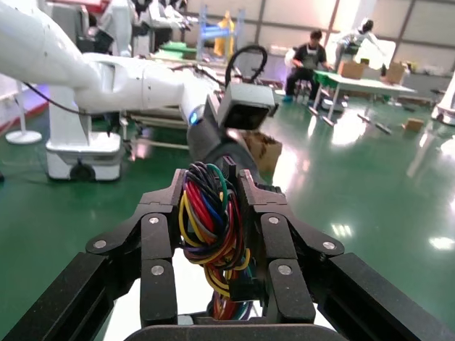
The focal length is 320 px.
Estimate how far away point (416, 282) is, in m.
2.04
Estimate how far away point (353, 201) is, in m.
2.88
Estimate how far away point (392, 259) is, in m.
2.23
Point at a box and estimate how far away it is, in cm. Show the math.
Location: (351, 69)
Edge pixels: (339, 67), (363, 72)
Apparent size = √((363 - 339)² + (72 - 67)²) = 25 px
True size ≈ 40.0 cm
Distance = focal length × true size / apparent size = 320 × 40.0 / 25 = 512.0 cm
